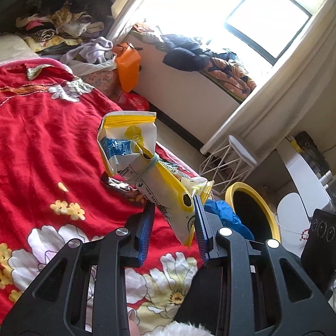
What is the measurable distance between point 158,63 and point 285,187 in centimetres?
176.4

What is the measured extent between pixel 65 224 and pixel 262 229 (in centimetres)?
58.1

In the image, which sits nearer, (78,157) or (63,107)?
(78,157)

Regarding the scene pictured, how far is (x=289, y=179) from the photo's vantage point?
126.5cm

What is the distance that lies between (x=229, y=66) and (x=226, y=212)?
1.426 meters

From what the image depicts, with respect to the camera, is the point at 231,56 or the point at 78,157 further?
the point at 231,56

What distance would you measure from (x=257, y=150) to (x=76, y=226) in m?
1.470

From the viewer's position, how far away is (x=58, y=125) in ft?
0.811

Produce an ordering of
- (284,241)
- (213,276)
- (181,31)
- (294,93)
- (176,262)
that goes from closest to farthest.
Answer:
1. (176,262)
2. (213,276)
3. (284,241)
4. (294,93)
5. (181,31)

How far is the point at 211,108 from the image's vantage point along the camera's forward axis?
1.357m

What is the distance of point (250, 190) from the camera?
0.501 meters

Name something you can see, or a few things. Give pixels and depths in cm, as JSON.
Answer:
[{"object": "yellow wrapper", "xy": [145, 176], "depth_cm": 10.1}]

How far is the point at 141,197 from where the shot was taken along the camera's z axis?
25.0cm

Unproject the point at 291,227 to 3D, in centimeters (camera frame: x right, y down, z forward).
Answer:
(60.0, 29.6, 56.5)

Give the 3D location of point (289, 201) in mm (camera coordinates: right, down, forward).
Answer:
(686, 195, 695)

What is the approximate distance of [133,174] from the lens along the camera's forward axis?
98 millimetres

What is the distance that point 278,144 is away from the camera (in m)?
1.185

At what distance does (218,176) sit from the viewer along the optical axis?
1450 mm
